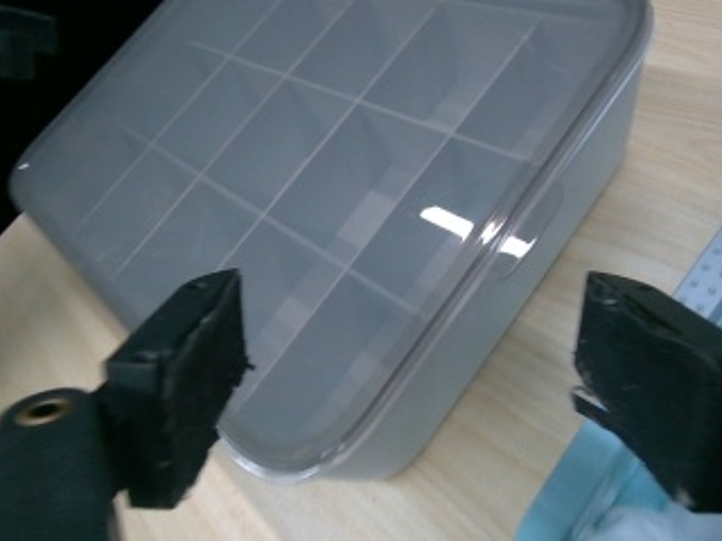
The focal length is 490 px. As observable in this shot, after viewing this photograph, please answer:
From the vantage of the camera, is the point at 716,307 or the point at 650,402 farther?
the point at 716,307

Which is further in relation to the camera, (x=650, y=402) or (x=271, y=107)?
(x=271, y=107)

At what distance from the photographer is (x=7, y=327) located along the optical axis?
1.265 ft

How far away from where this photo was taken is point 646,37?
0.601ft

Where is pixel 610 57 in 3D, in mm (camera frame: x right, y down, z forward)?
(95, -82, 185)

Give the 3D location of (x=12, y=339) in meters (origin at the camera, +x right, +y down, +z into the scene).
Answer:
(-0.268, 0.053, 0.378)

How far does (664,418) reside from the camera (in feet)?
0.24

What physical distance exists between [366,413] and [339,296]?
5.9 centimetres

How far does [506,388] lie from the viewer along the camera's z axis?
221 millimetres

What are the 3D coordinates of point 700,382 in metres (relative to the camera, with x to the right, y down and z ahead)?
(0.046, 0.015, 0.065)

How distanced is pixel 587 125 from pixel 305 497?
202 mm

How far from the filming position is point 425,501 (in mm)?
213

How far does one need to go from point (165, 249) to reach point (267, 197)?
0.06 metres

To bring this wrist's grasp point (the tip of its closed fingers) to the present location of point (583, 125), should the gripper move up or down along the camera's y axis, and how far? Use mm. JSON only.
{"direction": "up", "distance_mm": 59}

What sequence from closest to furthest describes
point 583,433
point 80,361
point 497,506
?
point 583,433 < point 497,506 < point 80,361

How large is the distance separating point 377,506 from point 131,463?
175mm

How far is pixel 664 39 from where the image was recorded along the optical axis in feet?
0.90

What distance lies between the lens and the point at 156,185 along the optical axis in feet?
0.92

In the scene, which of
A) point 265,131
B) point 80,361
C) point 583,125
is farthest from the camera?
point 80,361

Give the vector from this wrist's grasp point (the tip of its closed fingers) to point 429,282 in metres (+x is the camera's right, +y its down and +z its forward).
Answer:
(0.015, -0.002, 0.065)

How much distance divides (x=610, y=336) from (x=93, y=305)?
1.188ft

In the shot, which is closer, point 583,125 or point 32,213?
point 583,125

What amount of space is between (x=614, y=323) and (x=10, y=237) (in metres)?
0.51

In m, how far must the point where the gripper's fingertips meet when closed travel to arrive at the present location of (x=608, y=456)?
0.07

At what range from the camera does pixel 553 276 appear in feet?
0.77

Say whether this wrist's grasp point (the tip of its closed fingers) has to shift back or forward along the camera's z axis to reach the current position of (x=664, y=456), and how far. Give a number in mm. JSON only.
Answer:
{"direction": "back", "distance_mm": 40}

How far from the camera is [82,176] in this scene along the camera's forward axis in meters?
0.30
